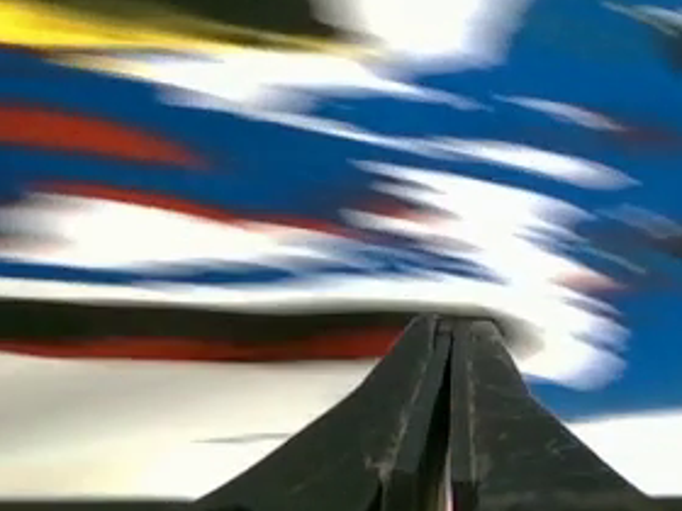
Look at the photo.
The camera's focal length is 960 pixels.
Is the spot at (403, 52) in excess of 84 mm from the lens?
yes
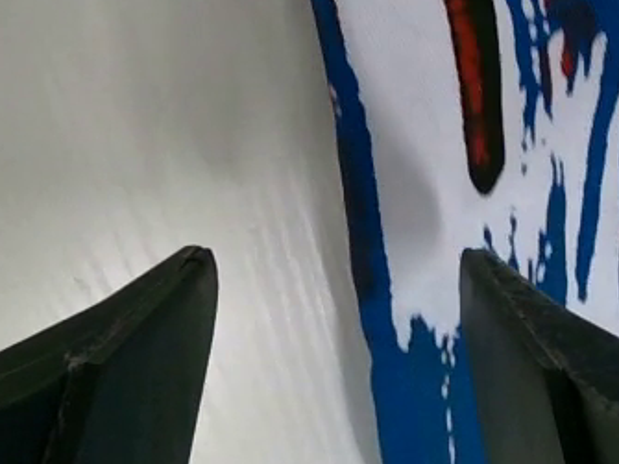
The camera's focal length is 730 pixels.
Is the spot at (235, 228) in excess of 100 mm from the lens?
yes
